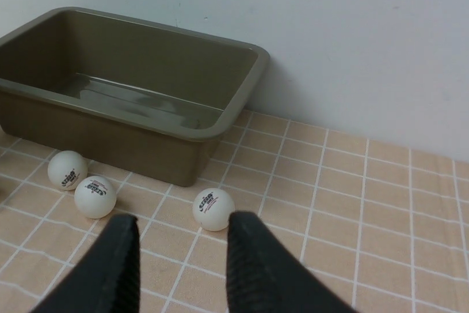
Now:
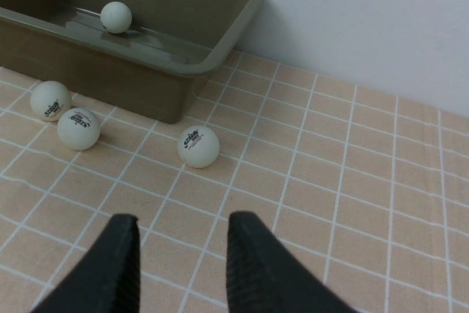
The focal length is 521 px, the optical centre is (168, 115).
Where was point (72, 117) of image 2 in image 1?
[88, 186]
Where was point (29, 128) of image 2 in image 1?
[47, 199]
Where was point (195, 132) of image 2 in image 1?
[210, 195]
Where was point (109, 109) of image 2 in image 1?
[125, 175]
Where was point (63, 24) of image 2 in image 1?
[77, 94]
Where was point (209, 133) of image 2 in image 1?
[223, 195]
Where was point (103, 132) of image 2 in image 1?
[119, 199]
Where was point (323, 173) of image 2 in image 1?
[341, 230]
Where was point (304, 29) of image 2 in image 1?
[312, 87]
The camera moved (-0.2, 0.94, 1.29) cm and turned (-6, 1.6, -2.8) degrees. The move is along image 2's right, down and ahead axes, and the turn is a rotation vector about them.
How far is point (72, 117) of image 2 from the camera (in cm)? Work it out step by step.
In image 1: (88, 186)
Lens distortion: small
Corrected for the turn = (88, 186) rotated by (6, -1.6, 2.8) degrees = (72, 127)
Parallax in y = 127 − 117 = 10 px
Pixels from centre = 127 − 115 = 12 px
Depth = (focal length × move down − pixels from centre × move ahead) / parallax = (521 × 0.94 − 12 × 1.29) / 10 = (489.74 − 15.48) / 10 = 474.26 / 10 = 47.4 cm
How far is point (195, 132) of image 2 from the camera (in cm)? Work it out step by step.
In image 1: (210, 195)
Lens distortion: small
Corrected for the turn = (210, 195) rotated by (6, -1.6, 2.8) degrees = (192, 141)
Parallax in y = 141 − 132 = 9 px, too small to triangulate
Depth ≈ 47.8 cm
